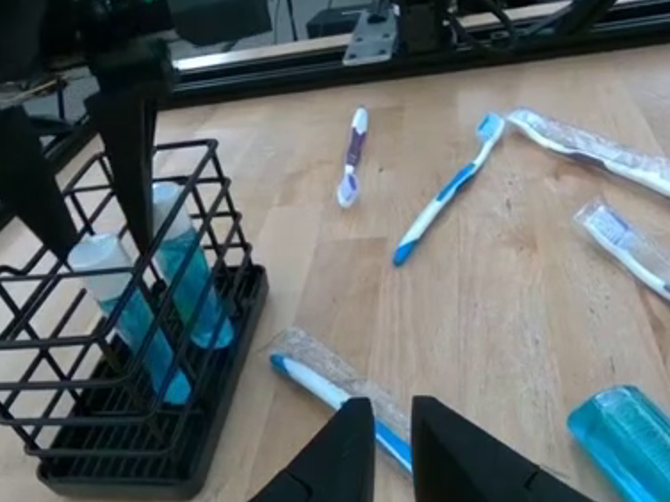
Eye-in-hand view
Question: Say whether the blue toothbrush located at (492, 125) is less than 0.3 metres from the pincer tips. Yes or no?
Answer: no

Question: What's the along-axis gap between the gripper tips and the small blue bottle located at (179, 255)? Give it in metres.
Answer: about 0.160 metres

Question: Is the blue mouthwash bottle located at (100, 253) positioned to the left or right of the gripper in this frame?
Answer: left

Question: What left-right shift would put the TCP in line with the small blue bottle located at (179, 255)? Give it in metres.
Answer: left 0.081 metres

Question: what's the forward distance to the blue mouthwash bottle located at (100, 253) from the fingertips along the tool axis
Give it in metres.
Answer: about 0.129 metres

